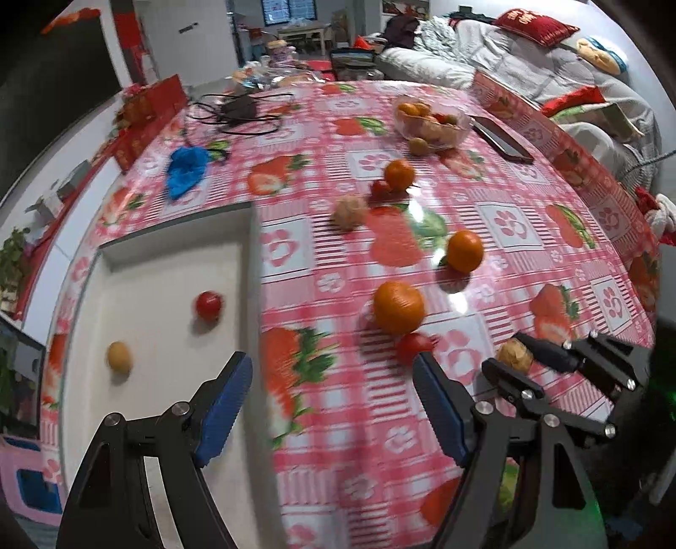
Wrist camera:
**Identify whichever of the spot at pixel (236,150) and the spot at pixel (407,167) lies farther from the camera. Reply in plain English.**
The spot at pixel (236,150) is further away.

**does the spot at pixel (462,156) sit closer to the lens than the spot at pixel (254,241) does
Reply YES or NO.**
NO.

**The spot at pixel (268,236) is how far from the camera? Reply in plain English.**
Approximately 9.3 in.

